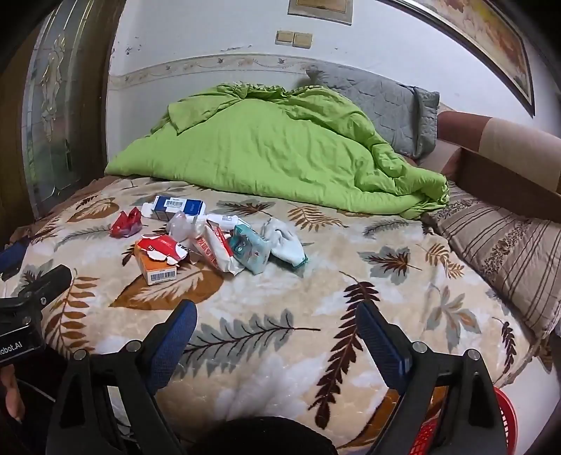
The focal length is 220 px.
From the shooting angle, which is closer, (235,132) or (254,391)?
(254,391)

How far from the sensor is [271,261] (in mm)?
362

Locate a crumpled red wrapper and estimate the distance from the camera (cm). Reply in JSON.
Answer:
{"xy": [126, 222], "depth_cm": 34.8}

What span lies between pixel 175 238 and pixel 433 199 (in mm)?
770

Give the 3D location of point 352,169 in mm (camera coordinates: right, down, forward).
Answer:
(265, -255, 694)

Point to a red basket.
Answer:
[504, 420]

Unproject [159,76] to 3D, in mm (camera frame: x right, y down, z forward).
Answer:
(-625, -884, 762)

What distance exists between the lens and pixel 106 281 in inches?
9.60

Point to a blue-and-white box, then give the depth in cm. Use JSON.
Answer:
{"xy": [177, 207], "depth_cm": 39.8}

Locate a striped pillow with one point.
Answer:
[508, 251]

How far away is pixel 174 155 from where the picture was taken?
61.6 centimetres

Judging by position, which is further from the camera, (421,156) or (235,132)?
(421,156)

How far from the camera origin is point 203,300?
10.32 inches

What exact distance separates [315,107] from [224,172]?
18.30 inches

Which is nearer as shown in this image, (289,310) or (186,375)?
(186,375)

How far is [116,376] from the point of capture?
4.7cm

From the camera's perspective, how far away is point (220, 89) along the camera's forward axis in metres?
0.690

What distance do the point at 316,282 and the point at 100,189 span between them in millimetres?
753

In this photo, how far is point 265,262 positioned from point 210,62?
41.75 inches

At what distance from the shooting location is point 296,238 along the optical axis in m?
0.371

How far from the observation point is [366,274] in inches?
13.86

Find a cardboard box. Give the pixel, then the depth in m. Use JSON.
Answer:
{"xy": [157, 269], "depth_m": 0.261}
